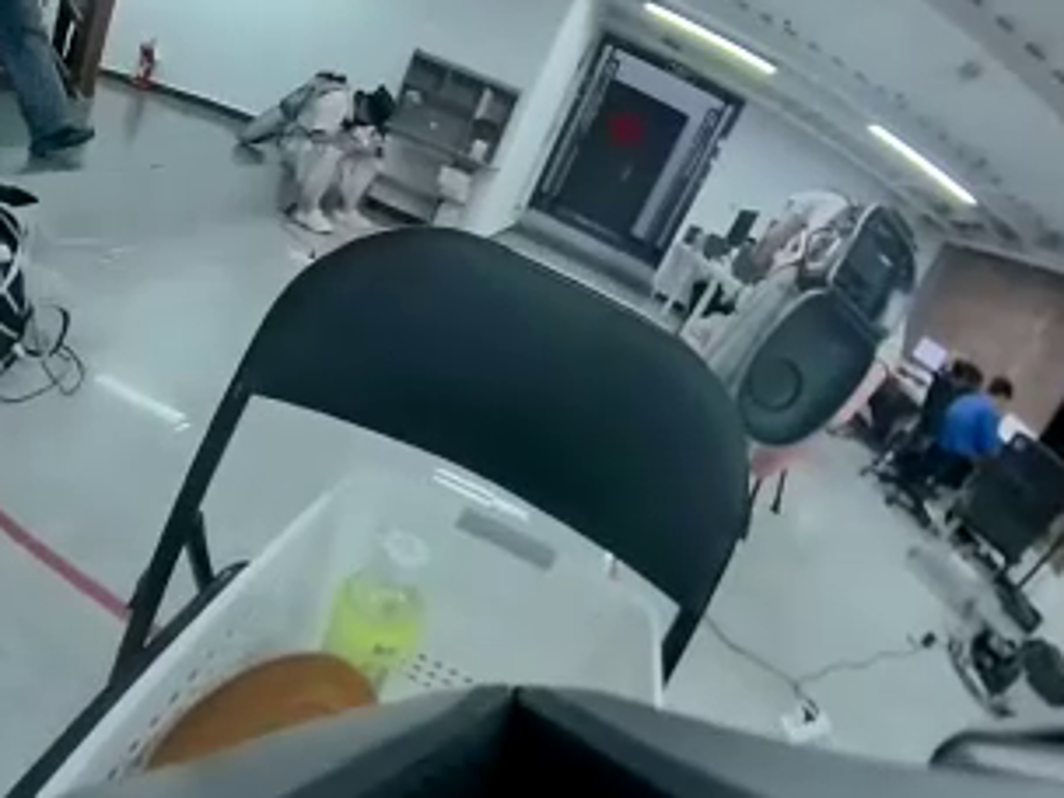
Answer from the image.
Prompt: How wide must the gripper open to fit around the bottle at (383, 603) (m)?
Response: 0.059 meters

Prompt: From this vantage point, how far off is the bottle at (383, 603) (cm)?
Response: 32.0 centimeters or so.

